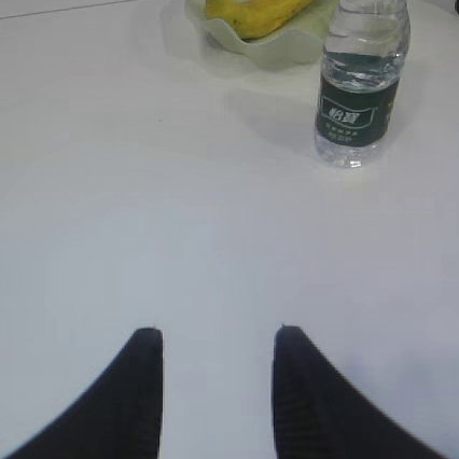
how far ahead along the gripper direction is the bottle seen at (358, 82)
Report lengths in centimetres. 30.2
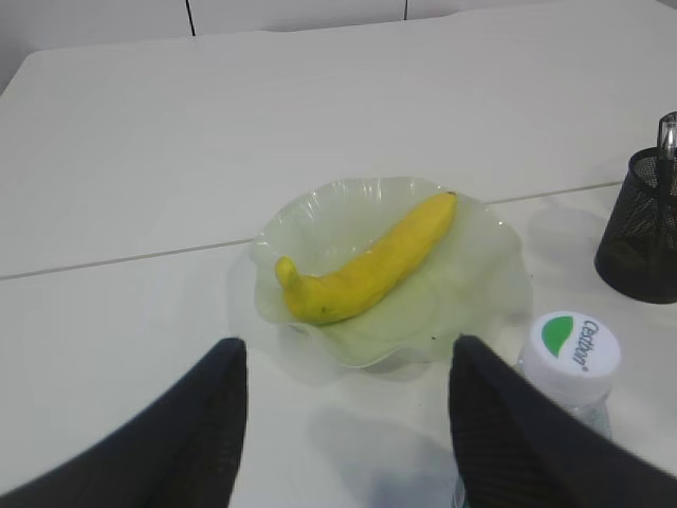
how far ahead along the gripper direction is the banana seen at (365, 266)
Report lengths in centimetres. 28.8
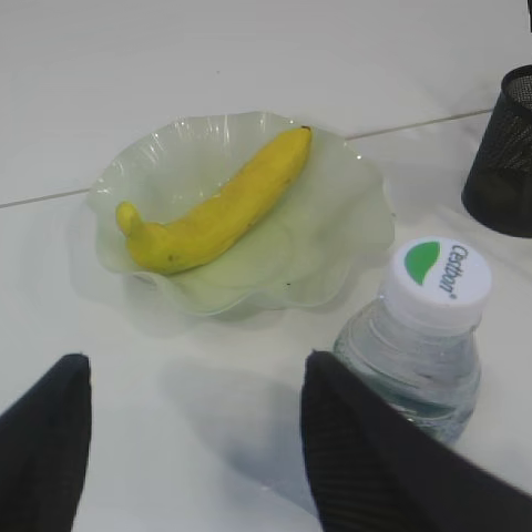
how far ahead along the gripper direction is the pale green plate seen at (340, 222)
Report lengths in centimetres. 29.7
